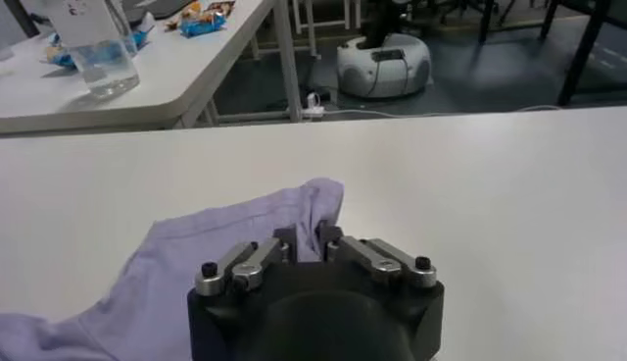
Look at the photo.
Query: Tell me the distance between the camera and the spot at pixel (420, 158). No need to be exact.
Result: It's roughly 28 cm from the lens.
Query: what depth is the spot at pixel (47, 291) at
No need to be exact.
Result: Depth: 22 cm.
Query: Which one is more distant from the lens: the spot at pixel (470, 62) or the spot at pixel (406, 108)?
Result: That's the spot at pixel (470, 62).
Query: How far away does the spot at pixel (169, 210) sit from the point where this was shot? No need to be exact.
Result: Close to 26 cm.
